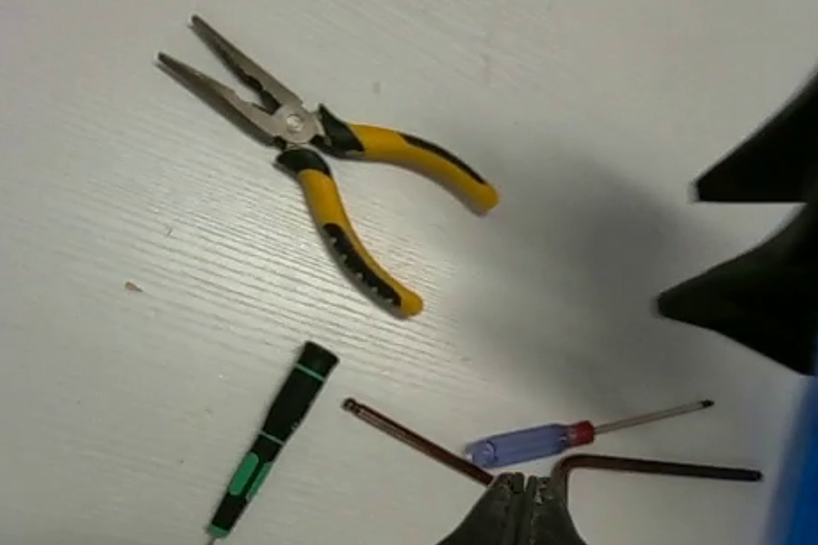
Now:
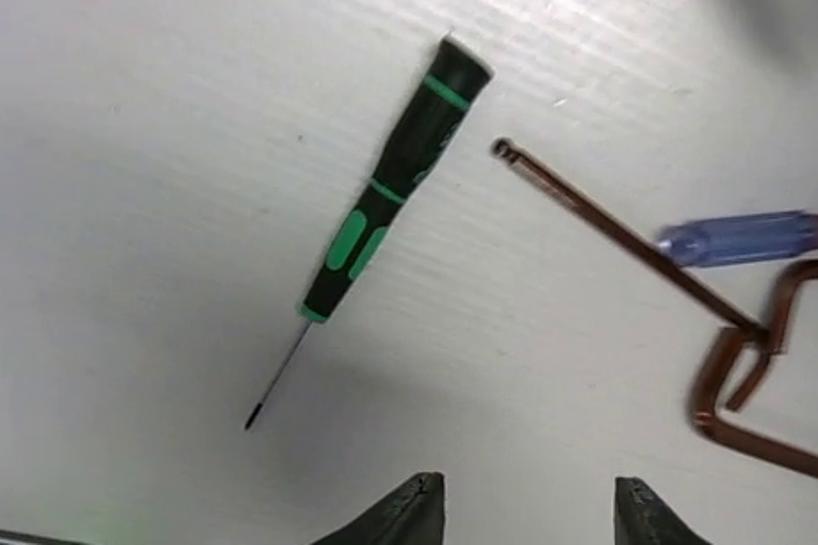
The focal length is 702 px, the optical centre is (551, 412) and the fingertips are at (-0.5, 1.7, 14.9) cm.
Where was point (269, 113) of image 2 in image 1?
[186, 396]
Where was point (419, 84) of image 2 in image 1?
[292, 370]
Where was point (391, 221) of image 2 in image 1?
[275, 458]
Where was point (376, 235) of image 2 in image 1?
[265, 468]
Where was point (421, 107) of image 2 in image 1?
[294, 382]
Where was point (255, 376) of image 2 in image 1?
out of view
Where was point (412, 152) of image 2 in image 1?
[289, 410]
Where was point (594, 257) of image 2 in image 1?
[420, 470]
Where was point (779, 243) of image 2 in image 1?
[545, 445]
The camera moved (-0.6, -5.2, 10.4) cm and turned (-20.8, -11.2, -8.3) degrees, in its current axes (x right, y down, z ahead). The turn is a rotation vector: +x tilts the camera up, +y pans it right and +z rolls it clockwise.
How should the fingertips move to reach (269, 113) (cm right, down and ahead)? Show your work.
In image 1: (186, 396)
Lens distortion: small
With the camera's turn undone = (186, 396) rotated by (20.8, 11.2, 8.3) degrees = (348, 94)
Parallax in x = 348 − 269 = 79 px
Pixels from centre = 348 − 551 = -203 px
Depth = (focal length × move right − pixels from centre × move ahead) / parallax = (702 × (-0.6) − (-203) × 10.4) / 79 = (-421.2 − (-2111.2)) / 79 = 1690 / 79 = 21.4 cm
Right of the camera = (x − centre x) × depth / focal length = (269 − 551) × 21.4 / 702 = -8.6 cm
Down from the camera = (y − centre y) × depth / focal length = (113 − 412) × 21.4 / 702 = -9.1 cm
Offset = (right, down, depth) − fingertips = (-8.6, -9.1, 21.4) − (-0.5, 1.7, 14.9) = (-8.1, -10.8, 6.5) cm
Between the fingers? no
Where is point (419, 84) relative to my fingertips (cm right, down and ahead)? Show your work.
In image 1: (292, 370)
Lens distortion: small
With the camera's turn undone = (292, 370) rotated by (20.8, 11.2, 8.3) degrees = (450, 76)
Parallax in x = 450 − 419 = 31 px
Pixels from centre = 450 − 551 = -101 px
Depth = (focal length × move right − pixels from centre × move ahead) / parallax = (702 × (-0.6) − (-101) × 10.4) / 31 = (-421.2 − (-1050.4)) / 31 = 629.2 / 31 = 20.3 cm
Right of the camera = (x − centre x) × depth / focal length = (419 − 551) × 20.3 / 702 = -3.8 cm
Down from the camera = (y − centre y) × depth / focal length = (84 − 412) × 20.3 / 702 = -9.5 cm
Offset = (right, down, depth) − fingertips = (-3.8, -9.5, 20.3) − (-0.5, 1.7, 14.9) = (-3.3, -11.2, 5.4) cm
Between the fingers? no
